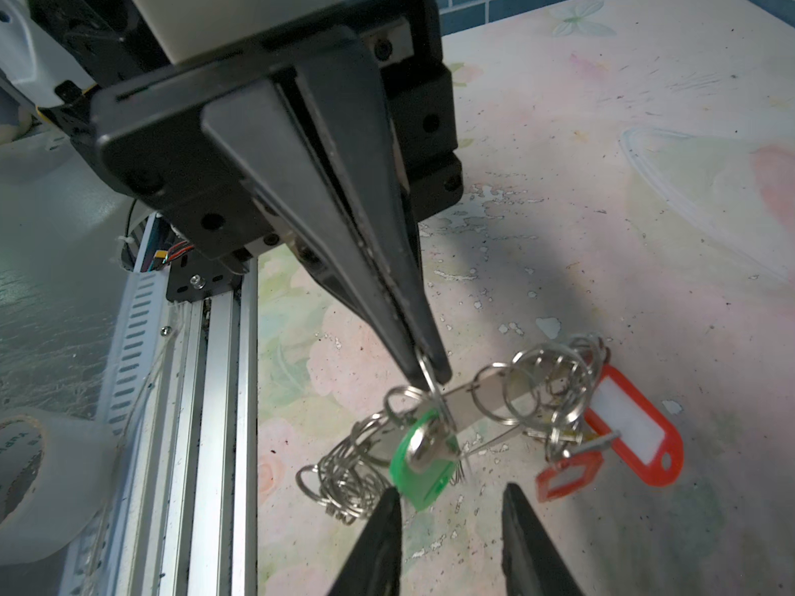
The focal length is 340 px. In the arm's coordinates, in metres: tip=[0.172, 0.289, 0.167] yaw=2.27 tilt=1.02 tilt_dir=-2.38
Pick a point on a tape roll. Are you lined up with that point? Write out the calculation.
Tape roll: at (43, 443)
Where the gripper would land if it went straight down: (470, 518)
Error right in the image ≈ -0.284 m
Error up in the image ≈ 0.044 m
Image right, in the arm's axes = (cos(yaw), sin(yaw)) = (cos(2.27), sin(2.27)) = (-0.644, 0.765)
Image up, in the arm's axes = (-sin(yaw), cos(yaw)) = (-0.765, -0.644)
Move = error right × image right + error up × image up = -0.284 × (-0.644, 0.765) + 0.044 × (-0.765, -0.644) = (0.149, -0.246) m
New position = tip + move = (0.172, 0.289) + (0.149, -0.246) = (0.321, 0.043) m
Length of the move = √(0.149² + (-0.246)²) = 0.288 m
Lined up (within 0.02 m)? 0.288 ≥ 0.02, so no
